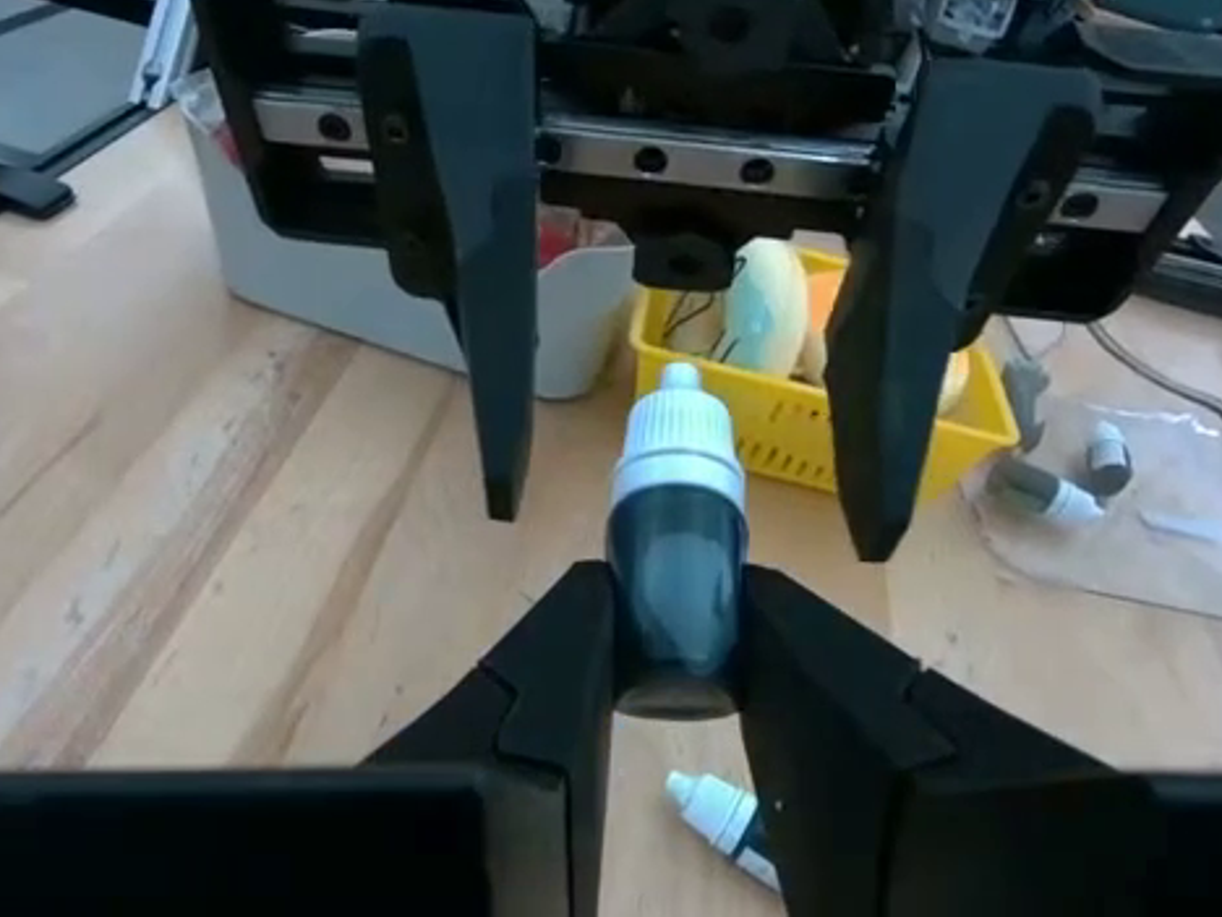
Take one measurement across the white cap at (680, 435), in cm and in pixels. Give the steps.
True size ≈ 1.4 cm
Edge pixels: (624, 433), (731, 438)
Size in pixels = sqrt((731 - 624)^2 + (438 - 433)^2) = 107 px
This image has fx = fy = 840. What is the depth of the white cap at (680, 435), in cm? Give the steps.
Distance = focal length * true size / size in pixels = 840 * 1.4 / 107 = 11.0 cm
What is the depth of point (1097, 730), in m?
0.30
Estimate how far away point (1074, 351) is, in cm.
49.4
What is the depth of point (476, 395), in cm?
11.9
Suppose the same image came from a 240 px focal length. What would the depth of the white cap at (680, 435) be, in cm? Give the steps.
Distance = focal length * true size / size in pixels = 240 * 1.4 / 107 = 3.1 cm
